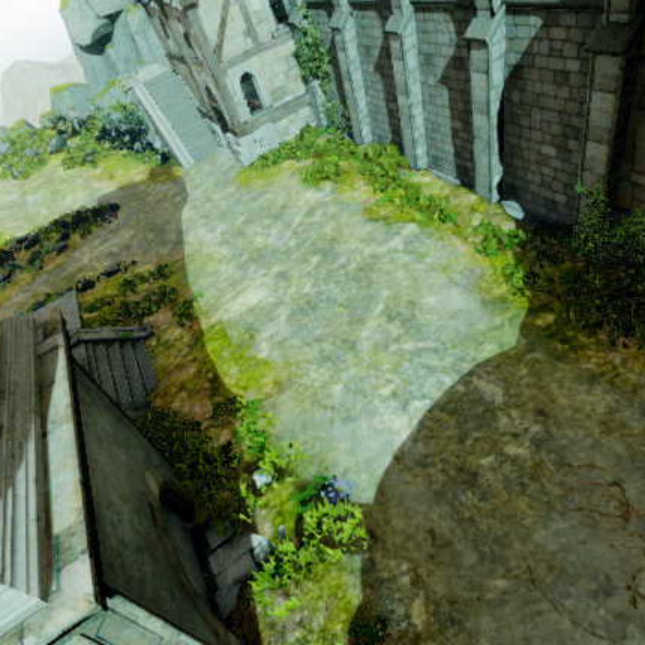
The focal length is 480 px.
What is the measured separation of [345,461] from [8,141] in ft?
139

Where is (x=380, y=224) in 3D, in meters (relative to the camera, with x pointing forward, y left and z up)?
(15.60, -1.89, 3.28)

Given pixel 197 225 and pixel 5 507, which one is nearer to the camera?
pixel 5 507

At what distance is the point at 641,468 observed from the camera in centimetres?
887

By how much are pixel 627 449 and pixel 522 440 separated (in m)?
1.77

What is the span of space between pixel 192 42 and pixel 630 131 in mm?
17800

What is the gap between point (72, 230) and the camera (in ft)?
76.8

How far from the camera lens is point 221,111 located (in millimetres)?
22096

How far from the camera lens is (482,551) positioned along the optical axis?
868 cm

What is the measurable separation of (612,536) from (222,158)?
889 inches

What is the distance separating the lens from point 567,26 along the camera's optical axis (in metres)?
10.4

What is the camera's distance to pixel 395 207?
16003mm

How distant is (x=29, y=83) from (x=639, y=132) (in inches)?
3516

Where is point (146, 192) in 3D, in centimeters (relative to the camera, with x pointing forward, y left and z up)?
(2441, 922, 684)

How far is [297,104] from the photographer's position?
871 inches

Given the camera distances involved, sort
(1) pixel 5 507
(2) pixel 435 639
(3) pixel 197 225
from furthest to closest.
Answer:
(3) pixel 197 225
(2) pixel 435 639
(1) pixel 5 507

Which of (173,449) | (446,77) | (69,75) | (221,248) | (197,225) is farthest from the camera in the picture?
(69,75)

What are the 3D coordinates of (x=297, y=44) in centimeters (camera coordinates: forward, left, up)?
(2037, 111, 1240)

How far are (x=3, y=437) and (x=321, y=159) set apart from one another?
17.3 m

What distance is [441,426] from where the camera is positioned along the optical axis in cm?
1031

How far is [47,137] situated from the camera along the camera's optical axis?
1332 inches

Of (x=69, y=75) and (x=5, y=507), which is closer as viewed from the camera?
(x=5, y=507)

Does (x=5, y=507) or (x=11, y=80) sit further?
(x=11, y=80)
